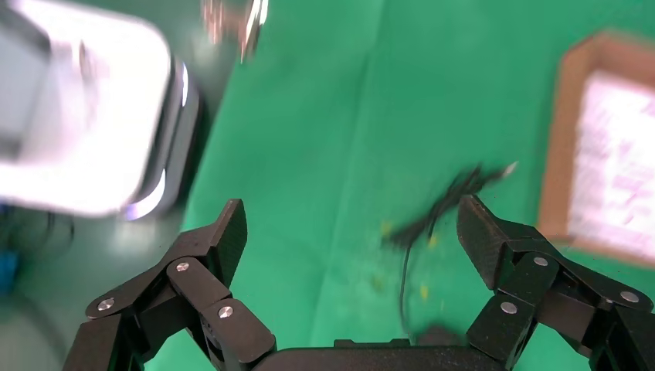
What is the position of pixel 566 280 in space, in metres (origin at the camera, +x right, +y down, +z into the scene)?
(0.070, 0.027, 0.098)

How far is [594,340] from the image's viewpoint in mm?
90

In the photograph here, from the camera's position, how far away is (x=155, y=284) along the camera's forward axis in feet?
0.32

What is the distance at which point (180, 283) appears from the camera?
92mm

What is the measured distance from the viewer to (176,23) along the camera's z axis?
1.295 ft

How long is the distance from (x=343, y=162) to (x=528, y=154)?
0.23 metres

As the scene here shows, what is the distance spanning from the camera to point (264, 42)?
38.6cm

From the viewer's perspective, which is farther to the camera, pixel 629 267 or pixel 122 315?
pixel 629 267

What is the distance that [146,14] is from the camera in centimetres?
39.4

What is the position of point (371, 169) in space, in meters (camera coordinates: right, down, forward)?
(0.048, -0.022, 0.386)

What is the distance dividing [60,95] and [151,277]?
0.38m

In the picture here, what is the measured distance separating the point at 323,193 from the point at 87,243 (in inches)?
10.63

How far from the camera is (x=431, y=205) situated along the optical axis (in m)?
0.39

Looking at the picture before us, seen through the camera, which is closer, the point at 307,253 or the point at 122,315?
the point at 122,315

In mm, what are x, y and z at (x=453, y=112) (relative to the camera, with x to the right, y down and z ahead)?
(149, -92, 404)

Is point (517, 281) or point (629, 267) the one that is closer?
point (517, 281)

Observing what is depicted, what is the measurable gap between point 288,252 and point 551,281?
0.30 meters

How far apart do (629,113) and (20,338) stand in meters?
0.75

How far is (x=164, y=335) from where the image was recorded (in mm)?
97

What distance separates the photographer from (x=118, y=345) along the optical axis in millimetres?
76

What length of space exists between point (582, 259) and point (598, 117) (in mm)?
176
